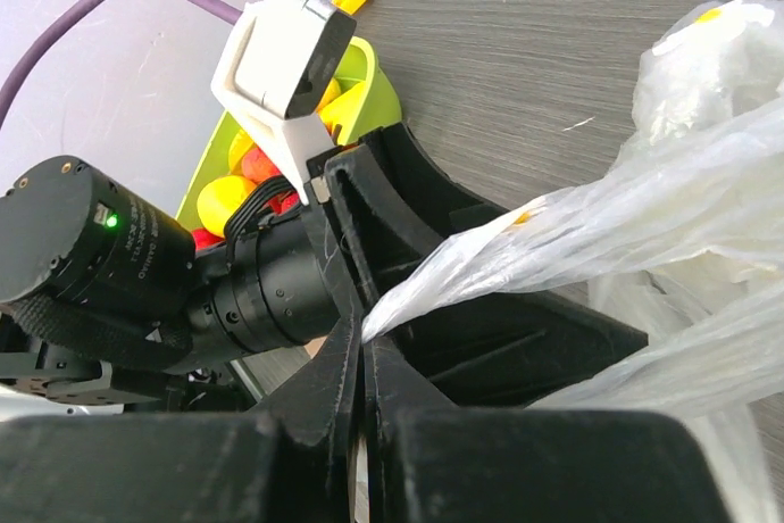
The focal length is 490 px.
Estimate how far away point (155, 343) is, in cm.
20.1
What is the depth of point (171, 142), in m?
0.704
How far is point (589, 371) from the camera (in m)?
0.167
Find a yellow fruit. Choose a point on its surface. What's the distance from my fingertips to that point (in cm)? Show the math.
Where the fingertips would meet: pixel (360, 330), depth ≈ 14.9 cm
Yellow fruit: pixel (222, 196), depth ≈ 55.7 cm
Ahead = object depth - fingertip depth = 55.7 - 14.9 = 40.8 cm
Right of the fingertips ≈ -16.6 cm
Down from the fingertips ≈ -10.6 cm
Distance = √(ahead² + right² + down²) = √(40.8² + (-16.6)² + (-10.6)²) = 45.3 cm
